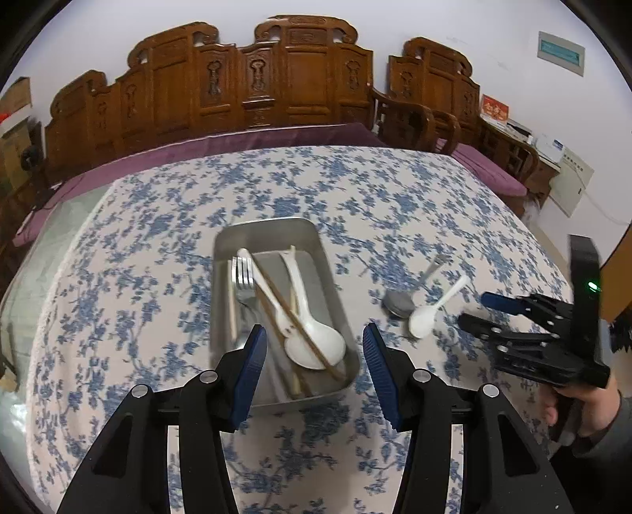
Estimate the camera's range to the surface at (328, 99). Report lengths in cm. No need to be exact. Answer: Approximately 102 centimetres
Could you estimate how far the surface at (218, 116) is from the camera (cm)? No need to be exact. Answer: Approximately 97 centimetres
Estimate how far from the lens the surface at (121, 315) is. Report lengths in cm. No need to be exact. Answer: Approximately 24 centimetres
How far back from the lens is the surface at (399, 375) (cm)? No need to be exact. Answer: Approximately 8 centimetres
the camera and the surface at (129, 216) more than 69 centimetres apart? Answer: No
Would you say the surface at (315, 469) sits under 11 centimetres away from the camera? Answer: No
